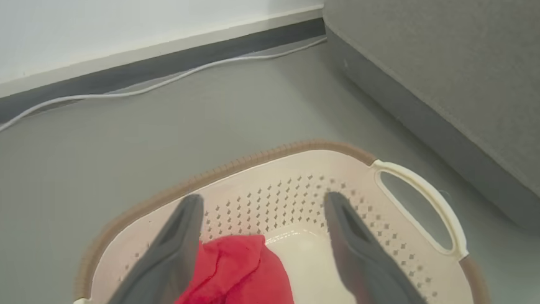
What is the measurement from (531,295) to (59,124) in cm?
77.0

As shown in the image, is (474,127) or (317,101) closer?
(474,127)

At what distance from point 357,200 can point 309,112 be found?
1.006ft

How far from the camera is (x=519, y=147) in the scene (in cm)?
32.9

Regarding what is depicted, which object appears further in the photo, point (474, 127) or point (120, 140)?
point (120, 140)

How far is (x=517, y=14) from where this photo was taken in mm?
303

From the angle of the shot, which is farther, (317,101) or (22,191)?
(317,101)

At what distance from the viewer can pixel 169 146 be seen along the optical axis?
49.3 cm

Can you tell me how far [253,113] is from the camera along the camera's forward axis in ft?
1.87

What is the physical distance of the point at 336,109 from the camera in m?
0.60

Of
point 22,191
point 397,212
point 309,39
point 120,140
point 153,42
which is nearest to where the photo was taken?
point 397,212

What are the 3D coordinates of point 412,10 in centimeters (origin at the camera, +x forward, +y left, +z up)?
(39.1, -18.0, 17.8)

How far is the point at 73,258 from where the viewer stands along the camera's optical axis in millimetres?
360

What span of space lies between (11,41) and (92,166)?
0.23m

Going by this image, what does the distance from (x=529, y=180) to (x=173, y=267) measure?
1.330ft

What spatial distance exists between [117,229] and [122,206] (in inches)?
6.68

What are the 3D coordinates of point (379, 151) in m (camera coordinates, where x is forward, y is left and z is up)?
(0.536, -0.194, 0.001)

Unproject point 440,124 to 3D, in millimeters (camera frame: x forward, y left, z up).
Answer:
(403, -227, 36)

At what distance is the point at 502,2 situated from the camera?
0.31 m

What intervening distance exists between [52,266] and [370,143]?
20.17 inches

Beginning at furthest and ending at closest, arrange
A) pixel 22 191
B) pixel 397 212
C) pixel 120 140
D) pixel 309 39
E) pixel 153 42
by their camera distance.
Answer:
1. pixel 309 39
2. pixel 153 42
3. pixel 120 140
4. pixel 22 191
5. pixel 397 212

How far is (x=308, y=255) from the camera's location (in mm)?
388

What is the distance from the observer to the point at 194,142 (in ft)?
1.66
